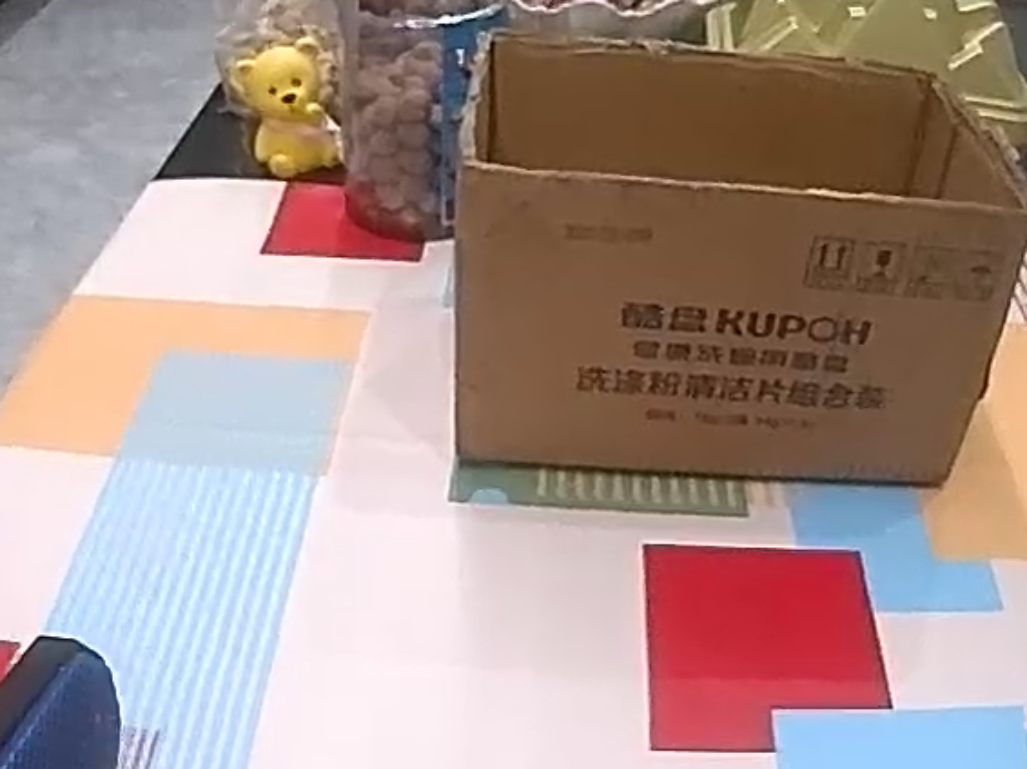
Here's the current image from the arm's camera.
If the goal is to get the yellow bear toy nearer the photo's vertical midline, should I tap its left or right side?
left
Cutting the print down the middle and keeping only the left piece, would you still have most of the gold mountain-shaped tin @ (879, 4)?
no
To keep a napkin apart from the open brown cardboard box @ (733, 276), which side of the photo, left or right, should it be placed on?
left
